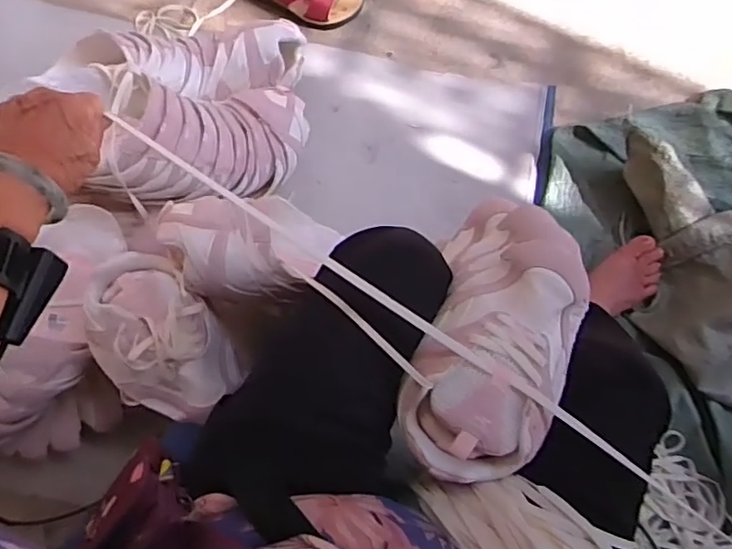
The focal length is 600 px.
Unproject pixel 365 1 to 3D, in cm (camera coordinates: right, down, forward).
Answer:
(-0.2, -48.8, 106.5)

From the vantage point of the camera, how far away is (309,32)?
1075mm

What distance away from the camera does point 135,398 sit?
0.648 meters

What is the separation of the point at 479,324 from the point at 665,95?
0.826m

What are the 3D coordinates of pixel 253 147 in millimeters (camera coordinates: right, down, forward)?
(-161, -181, 839)

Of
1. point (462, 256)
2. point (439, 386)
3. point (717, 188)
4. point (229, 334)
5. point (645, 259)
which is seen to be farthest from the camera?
point (717, 188)

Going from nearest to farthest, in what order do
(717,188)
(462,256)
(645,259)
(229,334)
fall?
(462,256)
(229,334)
(645,259)
(717,188)

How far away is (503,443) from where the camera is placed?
48.5 cm

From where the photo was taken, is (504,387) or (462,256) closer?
(504,387)

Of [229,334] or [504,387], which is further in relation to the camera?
[229,334]

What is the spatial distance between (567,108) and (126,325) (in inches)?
32.33

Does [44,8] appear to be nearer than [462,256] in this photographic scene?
No

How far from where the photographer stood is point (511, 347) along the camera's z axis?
49.7 cm

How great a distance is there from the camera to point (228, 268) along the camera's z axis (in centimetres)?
63.1

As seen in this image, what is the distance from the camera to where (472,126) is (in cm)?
103.8

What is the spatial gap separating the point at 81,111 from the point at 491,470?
1.393ft

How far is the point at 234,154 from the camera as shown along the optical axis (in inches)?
32.34

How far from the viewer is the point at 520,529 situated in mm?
476

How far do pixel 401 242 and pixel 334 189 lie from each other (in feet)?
1.590

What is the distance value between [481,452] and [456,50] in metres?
0.798

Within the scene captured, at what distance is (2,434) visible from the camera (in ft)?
2.189

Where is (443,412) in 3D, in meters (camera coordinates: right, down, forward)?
(0.063, 0.113, 0.489)

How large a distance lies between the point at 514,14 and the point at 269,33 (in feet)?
1.680
